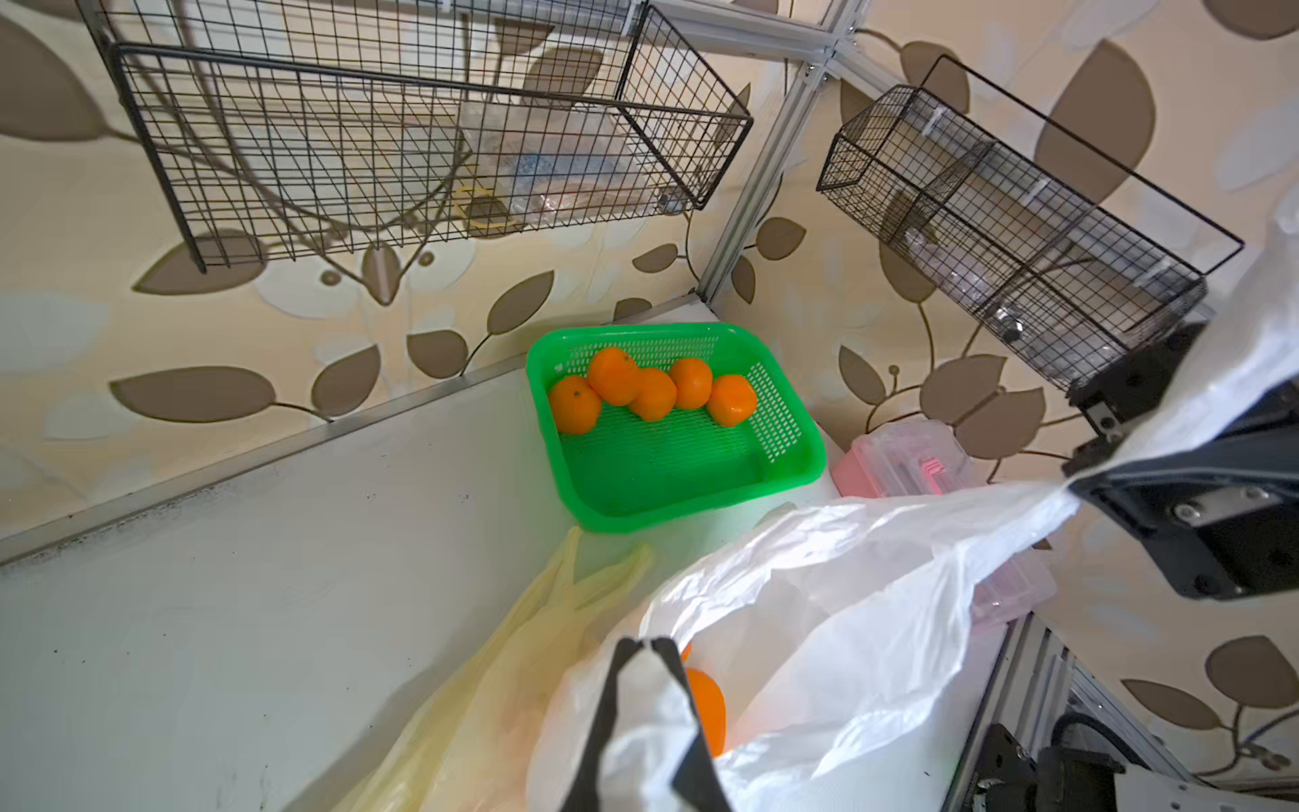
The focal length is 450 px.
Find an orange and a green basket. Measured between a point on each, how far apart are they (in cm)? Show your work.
Orange: pixel (575, 401), depth ≈ 58.1 cm
Green basket: pixel (638, 475), depth ≈ 61.1 cm
Difference across the image ≈ 12.3 cm
Depth difference = 61.1 - 58.1 = 3.0 cm
Straight-line distance = √(difference across the image² + depth difference²) = √(12.3² + 3.0²) = 12.7 cm
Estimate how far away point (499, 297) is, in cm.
58.4
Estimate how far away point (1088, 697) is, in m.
0.641
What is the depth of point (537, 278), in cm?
60.3
